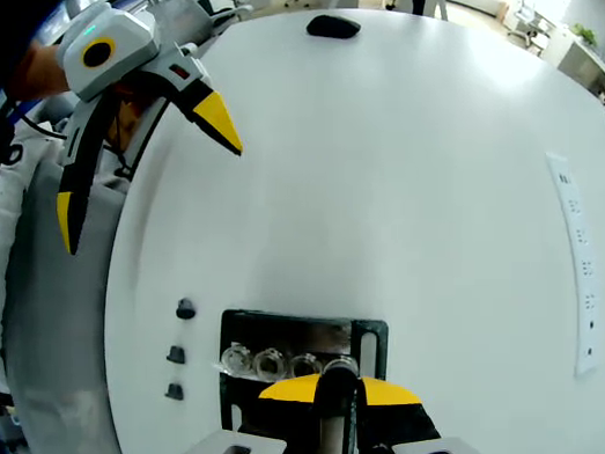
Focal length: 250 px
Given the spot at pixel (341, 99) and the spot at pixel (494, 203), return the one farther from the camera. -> spot at pixel (341, 99)
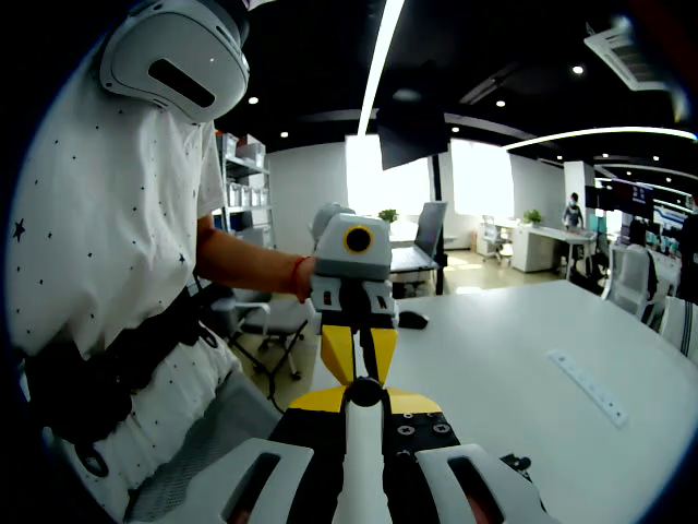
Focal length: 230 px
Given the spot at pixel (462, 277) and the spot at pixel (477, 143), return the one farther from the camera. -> spot at pixel (477, 143)
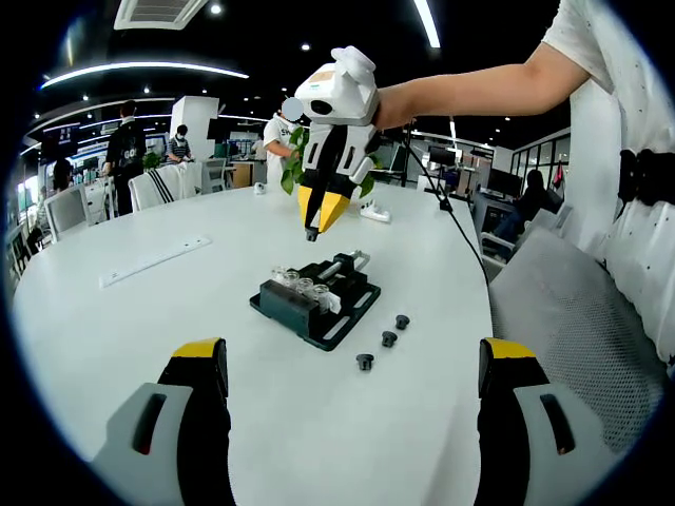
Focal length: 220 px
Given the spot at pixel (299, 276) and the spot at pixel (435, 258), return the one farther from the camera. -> spot at pixel (435, 258)
